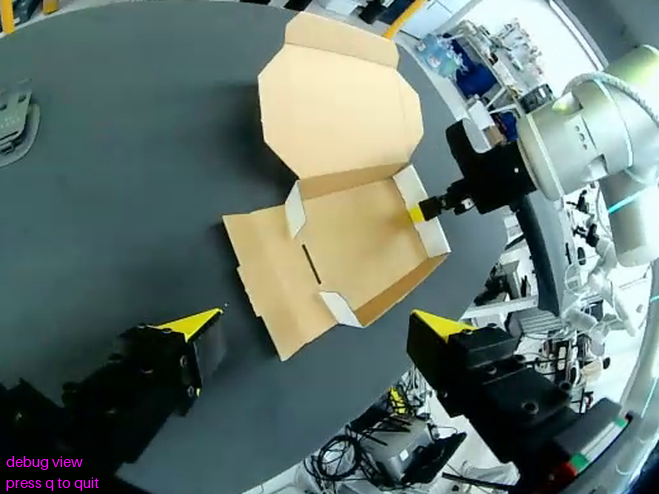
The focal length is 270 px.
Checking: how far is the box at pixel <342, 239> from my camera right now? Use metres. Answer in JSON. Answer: {"answer_m": 0.305}
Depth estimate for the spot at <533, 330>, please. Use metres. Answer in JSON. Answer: {"answer_m": 1.510}
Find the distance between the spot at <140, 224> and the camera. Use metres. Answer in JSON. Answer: {"answer_m": 0.191}
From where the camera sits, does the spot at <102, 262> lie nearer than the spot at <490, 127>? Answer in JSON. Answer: {"answer": true}
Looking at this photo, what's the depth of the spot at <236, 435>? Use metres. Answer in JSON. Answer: {"answer_m": 0.188}
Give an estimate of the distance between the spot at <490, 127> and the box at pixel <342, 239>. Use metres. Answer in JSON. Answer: {"answer_m": 4.199}
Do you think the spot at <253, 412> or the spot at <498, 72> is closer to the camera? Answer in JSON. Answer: {"answer": "spot at <253, 412>"}
